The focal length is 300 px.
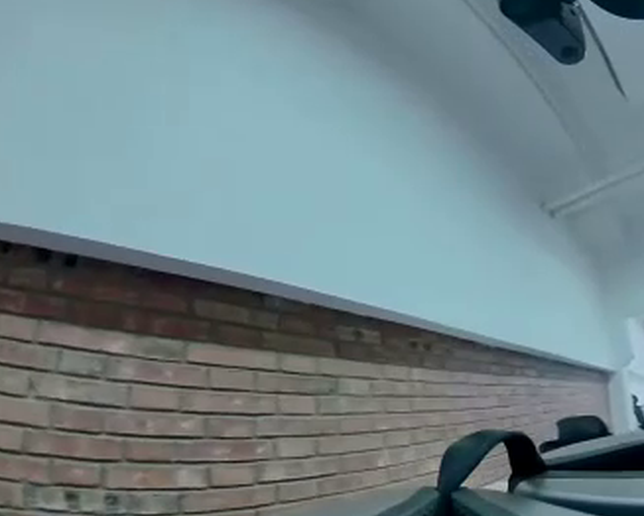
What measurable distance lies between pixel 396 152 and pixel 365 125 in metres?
0.165

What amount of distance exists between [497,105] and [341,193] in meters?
1.626

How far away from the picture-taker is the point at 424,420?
36.64 inches

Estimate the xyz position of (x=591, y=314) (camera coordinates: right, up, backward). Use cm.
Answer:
(240.5, -37.5, -195.9)

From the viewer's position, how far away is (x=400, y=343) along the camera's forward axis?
1032 mm

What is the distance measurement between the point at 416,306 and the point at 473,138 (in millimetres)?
1352

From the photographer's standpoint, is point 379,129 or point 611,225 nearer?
point 379,129

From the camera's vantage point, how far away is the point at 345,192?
1.007 meters

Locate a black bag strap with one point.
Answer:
(481, 446)

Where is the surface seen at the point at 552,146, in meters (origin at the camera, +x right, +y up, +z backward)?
(1.673, 1.013, -1.928)

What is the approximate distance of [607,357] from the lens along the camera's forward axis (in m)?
1.926

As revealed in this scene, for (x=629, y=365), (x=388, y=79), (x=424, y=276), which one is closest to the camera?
(x=424, y=276)

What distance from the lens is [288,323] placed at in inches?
35.07

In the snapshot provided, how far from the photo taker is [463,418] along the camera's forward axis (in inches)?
39.69

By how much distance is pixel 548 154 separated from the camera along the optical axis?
1.996m

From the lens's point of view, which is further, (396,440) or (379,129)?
(379,129)

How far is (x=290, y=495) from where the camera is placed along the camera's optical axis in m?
0.659

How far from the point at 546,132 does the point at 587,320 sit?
5.342ft
